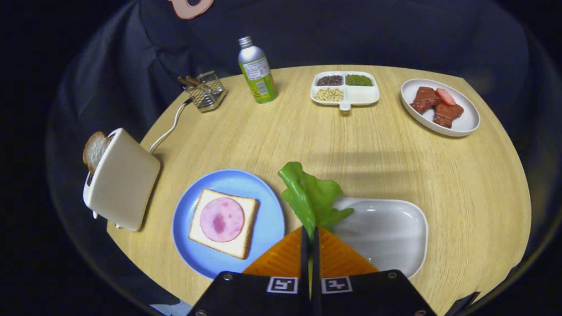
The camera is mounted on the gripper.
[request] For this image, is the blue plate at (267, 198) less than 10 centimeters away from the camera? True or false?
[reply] false
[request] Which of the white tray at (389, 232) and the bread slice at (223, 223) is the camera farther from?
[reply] the bread slice
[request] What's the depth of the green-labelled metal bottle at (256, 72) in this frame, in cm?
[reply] about 36.9 centimeters
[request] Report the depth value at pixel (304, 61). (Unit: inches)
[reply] about 24.2 inches
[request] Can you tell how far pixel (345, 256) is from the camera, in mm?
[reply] about 90 millimeters
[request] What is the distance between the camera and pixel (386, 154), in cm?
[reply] about 26.6 centimeters
